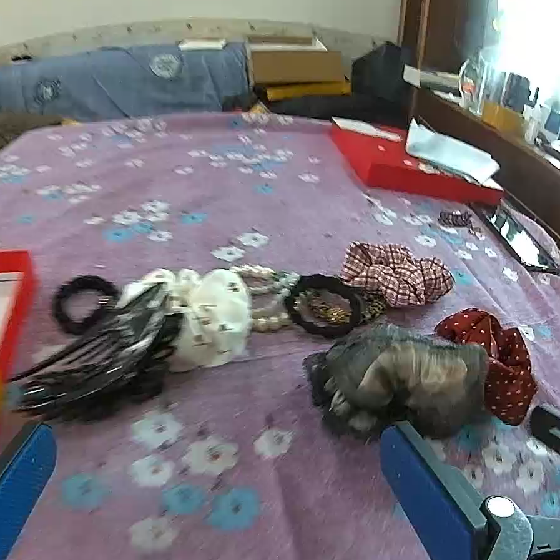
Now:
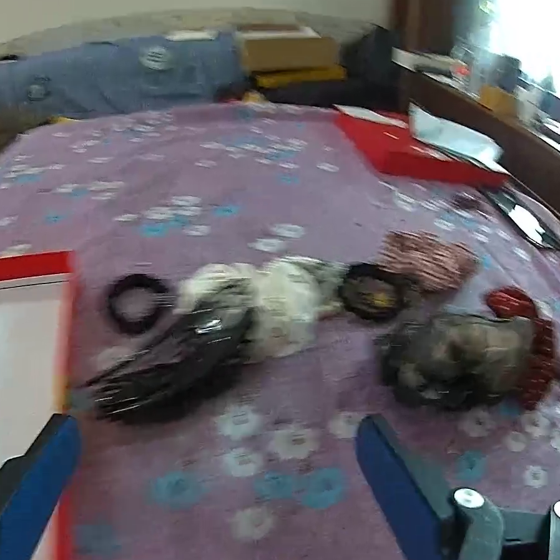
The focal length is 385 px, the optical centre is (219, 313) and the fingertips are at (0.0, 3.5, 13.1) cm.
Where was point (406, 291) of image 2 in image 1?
[365, 306]
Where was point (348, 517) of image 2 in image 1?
[253, 543]
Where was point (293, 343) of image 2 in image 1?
[224, 353]
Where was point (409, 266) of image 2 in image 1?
[370, 280]
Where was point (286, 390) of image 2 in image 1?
[213, 402]
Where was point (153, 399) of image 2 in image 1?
[70, 398]
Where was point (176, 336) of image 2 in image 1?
[107, 338]
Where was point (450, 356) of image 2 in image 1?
[380, 384]
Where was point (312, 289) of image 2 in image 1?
[245, 298]
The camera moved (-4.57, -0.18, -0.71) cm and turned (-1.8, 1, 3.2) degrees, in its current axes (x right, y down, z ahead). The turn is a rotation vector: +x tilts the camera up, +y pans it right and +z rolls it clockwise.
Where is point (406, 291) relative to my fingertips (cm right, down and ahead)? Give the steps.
In image 1: (365, 306)
Lens distortion: too large to triangulate
Estimated depth ≈ 27.7 cm
Right of the camera ≈ 14.7 cm
Down from the camera ≈ -1.7 cm
Offset = (right, down, depth) - fingertips = (14.7, -1.7, 27.7) - (0.0, 3.5, 13.1) = (14.7, -5.2, 14.6) cm
Between the fingers? no
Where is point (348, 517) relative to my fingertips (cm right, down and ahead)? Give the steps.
In image 1: (253, 543)
Lens distortion: too large to triangulate
Estimated depth ≈ 16.9 cm
Right of the camera ≈ 6.6 cm
Down from the camera ≈ 10.5 cm
Offset = (right, down, depth) - fingertips = (6.6, 10.5, 16.9) - (0.0, 3.5, 13.1) = (6.6, 7.0, 3.8) cm
Between the fingers? no
